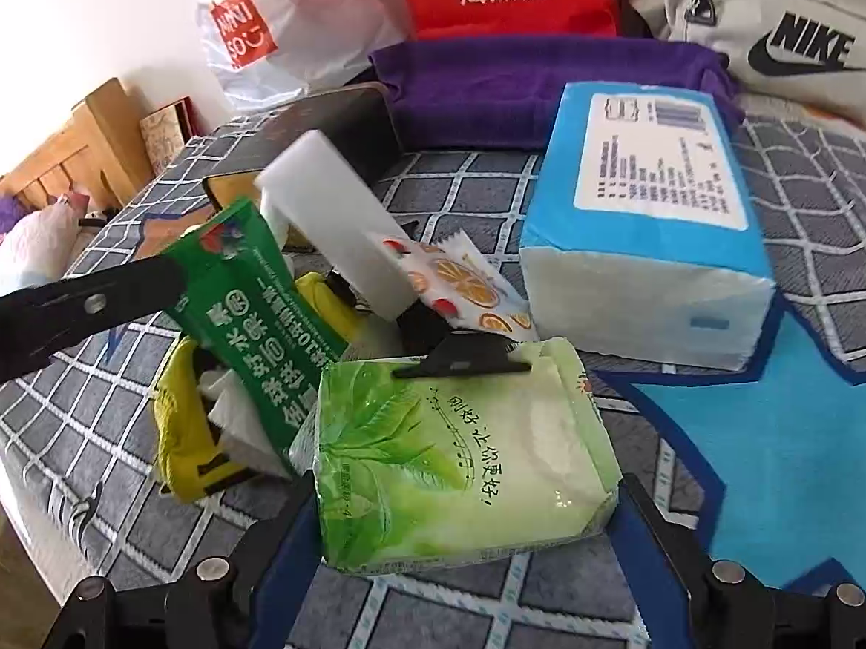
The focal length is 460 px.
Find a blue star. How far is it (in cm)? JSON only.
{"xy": [801, 449], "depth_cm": 13.5}
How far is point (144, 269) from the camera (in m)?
0.121
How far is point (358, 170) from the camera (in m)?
0.272
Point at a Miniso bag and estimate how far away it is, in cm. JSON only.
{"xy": [286, 23], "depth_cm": 35.4}
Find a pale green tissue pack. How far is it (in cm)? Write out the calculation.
Pixel: (447, 472)
Opposite edges: (314, 473), (609, 440)
Span in the image = √((609 - 314)² + (473 - 440)²) = 297 px
Real span ≈ 7.2 cm
Depth = focal length × real span / span in the image = 460 × 7.2 / 297 = 11.2 cm
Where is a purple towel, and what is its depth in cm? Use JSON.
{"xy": [484, 90], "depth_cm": 36.3}
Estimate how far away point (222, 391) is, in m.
0.150
